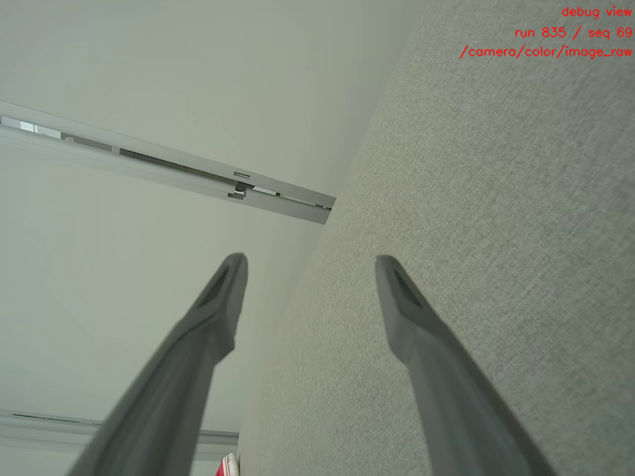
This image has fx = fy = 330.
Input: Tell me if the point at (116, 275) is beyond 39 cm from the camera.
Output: yes
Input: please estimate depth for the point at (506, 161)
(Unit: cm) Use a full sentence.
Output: The image puts the point at (506, 161) at a depth of 18.1 cm.
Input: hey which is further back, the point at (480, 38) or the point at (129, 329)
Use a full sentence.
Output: For the point at (480, 38) versus the point at (129, 329), the deeper object is the point at (129, 329).
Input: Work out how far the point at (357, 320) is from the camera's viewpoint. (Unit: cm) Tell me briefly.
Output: The scene depth at the point at (357, 320) is 28.5 cm.
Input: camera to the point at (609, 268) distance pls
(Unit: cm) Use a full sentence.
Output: The distance from the camera to the point at (609, 268) is 12.6 cm.
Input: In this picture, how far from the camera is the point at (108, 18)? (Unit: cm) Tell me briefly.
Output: The point at (108, 18) is at a depth of 53.4 cm.
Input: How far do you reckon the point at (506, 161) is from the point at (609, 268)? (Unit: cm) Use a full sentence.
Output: The distance separating the point at (506, 161) and the point at (609, 268) is roughly 7.7 cm.
